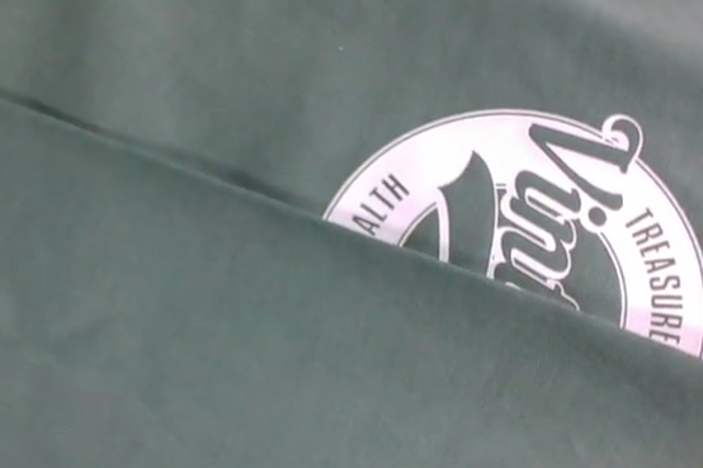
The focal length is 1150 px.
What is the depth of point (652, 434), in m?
0.231
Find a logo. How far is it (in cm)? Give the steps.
Position in the image: (514, 192)
Edges: (513, 285), (574, 121)
Size in the image = sqrt((574 - 513)^2 + (285 - 121)^2) = 175 px
Physical size: about 3.8 cm
Distance from the camera = focal length * physical size / size in the image = 1150 * 3.8 / 175 = 25.0 cm
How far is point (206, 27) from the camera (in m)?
0.254
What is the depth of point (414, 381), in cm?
23.6
